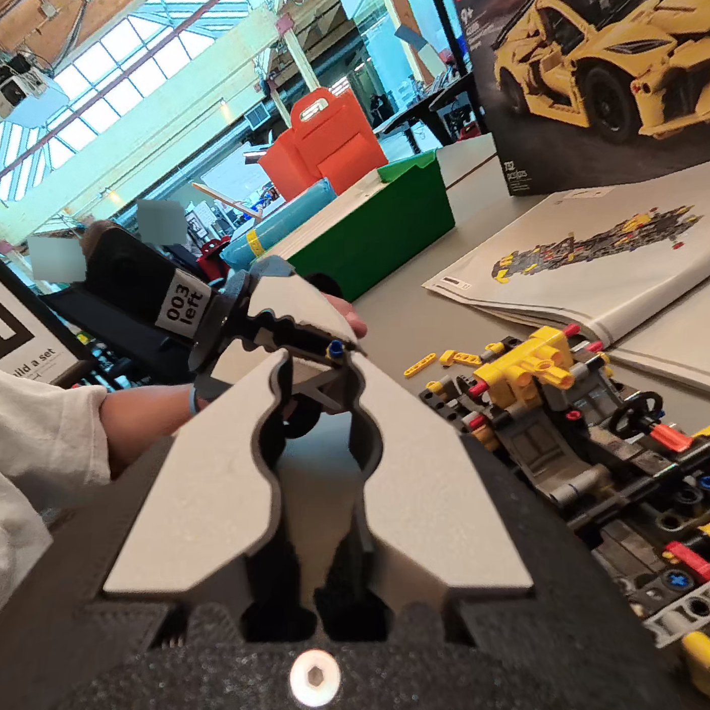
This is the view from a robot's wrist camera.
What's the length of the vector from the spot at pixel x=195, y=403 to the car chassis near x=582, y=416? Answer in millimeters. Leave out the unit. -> 306
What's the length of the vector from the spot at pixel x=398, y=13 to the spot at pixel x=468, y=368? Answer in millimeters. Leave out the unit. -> 5762
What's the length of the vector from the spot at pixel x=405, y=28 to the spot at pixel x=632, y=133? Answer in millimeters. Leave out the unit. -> 3589
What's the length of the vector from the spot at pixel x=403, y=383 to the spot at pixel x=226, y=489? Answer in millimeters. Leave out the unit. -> 285
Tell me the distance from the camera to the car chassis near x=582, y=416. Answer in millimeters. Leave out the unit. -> 181
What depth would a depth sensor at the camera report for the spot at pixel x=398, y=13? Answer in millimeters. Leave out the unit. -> 4816
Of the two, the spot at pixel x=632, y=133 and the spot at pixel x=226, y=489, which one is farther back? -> spot at pixel x=632, y=133
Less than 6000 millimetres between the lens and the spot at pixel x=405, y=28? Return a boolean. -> True
